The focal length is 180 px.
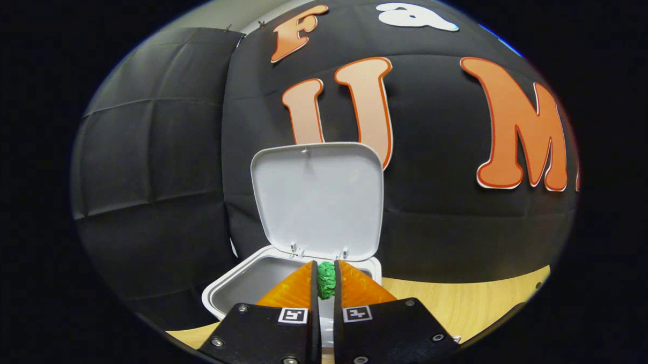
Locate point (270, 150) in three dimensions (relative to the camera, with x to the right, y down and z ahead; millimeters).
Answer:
(-82, -55, 251)

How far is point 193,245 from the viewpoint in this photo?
47.1 centimetres

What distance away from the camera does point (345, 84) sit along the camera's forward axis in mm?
348

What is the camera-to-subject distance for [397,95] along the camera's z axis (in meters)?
0.31

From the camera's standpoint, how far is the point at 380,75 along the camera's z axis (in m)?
0.29

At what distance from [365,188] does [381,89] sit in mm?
256

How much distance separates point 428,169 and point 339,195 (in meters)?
0.22

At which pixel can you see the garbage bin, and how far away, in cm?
(228, 291), 17.8 cm

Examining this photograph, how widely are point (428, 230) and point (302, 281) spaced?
0.38 meters

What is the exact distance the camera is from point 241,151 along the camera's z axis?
1.946 feet

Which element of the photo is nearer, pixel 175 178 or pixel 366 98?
pixel 366 98

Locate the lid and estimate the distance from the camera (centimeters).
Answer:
(317, 200), 26.2 centimeters

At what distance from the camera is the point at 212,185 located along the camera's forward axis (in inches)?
23.06

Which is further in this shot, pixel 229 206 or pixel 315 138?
pixel 229 206

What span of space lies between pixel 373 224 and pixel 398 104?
28.6 centimetres

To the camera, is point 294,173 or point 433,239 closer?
point 294,173

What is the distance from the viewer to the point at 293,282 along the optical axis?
3.87 inches

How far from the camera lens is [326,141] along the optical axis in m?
0.44

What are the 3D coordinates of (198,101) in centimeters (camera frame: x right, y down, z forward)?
(-50.3, -37.7, 48.2)
